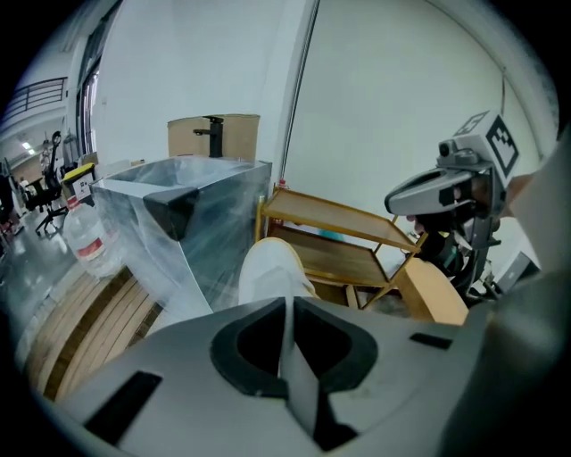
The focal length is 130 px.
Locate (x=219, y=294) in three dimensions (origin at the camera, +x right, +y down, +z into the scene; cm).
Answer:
(-19.2, 18.5, 33.5)

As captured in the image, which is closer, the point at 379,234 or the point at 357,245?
the point at 379,234

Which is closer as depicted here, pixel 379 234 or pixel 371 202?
pixel 379 234

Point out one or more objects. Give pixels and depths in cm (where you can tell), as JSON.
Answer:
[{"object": "slipper", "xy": [271, 270]}, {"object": "plastic-wrapped cabinet", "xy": [183, 223], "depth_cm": 17.3}, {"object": "water bottle", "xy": [90, 246]}]

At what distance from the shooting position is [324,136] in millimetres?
633

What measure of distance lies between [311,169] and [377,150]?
1.350 feet

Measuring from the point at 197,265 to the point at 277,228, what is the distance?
22.44 inches

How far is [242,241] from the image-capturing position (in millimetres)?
443

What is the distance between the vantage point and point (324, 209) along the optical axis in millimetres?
588

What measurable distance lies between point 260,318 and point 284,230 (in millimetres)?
712

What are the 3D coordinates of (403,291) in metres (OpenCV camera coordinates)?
(0.693, 0.373, 0.608)

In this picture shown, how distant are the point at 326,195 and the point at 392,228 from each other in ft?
1.37

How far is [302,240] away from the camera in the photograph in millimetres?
735

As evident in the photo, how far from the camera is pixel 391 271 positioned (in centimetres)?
97.0

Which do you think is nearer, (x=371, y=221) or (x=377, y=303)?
(x=371, y=221)

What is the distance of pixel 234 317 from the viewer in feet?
0.21

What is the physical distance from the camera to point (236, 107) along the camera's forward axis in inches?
18.89

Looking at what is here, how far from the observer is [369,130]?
0.58m
